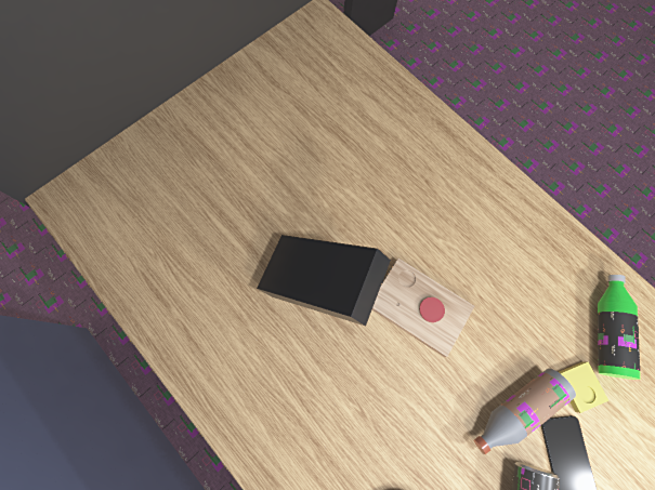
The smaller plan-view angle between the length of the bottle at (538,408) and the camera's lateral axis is 33 deg.
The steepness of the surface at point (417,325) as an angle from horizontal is 0 deg.
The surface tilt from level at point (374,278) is 49 deg.
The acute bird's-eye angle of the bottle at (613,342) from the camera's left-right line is 80 deg.
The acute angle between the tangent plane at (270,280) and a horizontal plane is 41 deg.
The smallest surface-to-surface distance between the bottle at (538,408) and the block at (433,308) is 12.7 centimetres.
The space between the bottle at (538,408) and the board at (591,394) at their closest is 1.0 centimetres.
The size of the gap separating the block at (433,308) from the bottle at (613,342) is 25.7 centimetres.
